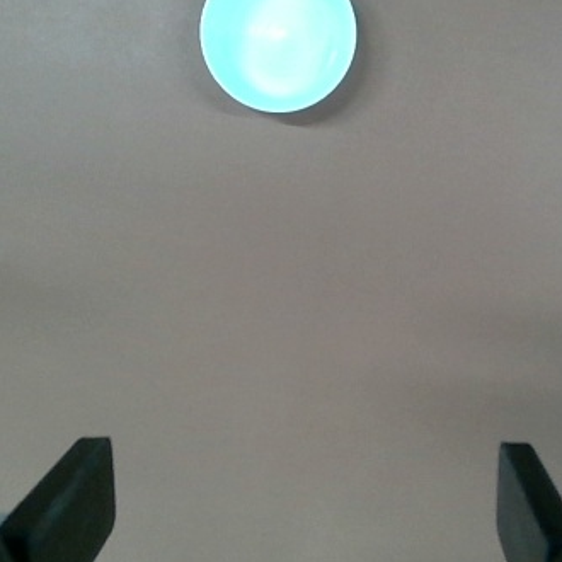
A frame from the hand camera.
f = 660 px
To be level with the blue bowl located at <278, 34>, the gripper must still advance 15.3 inches.
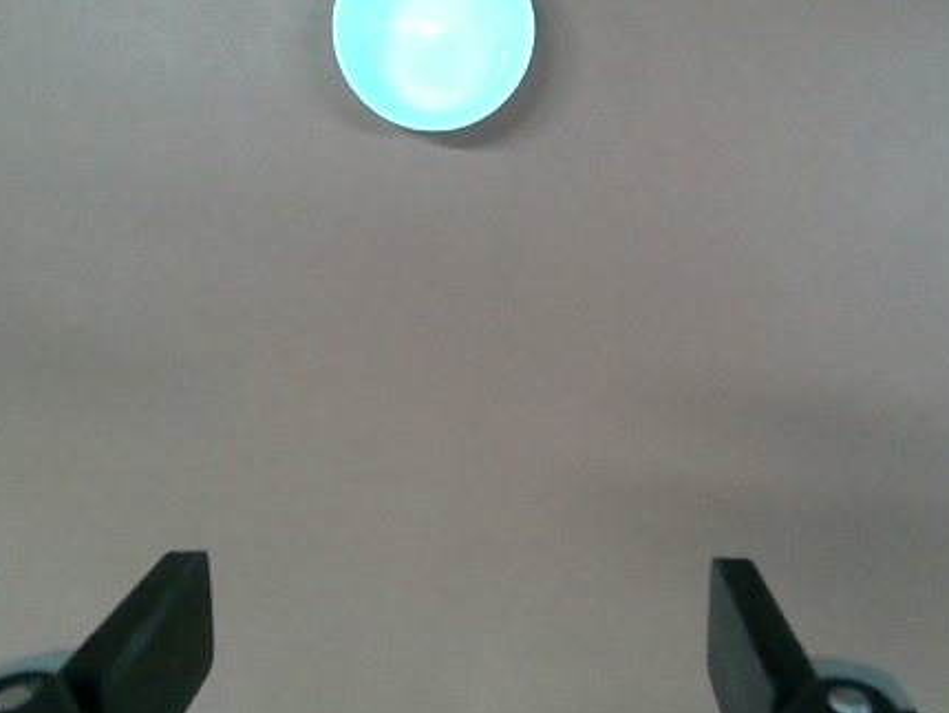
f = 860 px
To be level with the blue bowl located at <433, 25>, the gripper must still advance 15.3 inches.
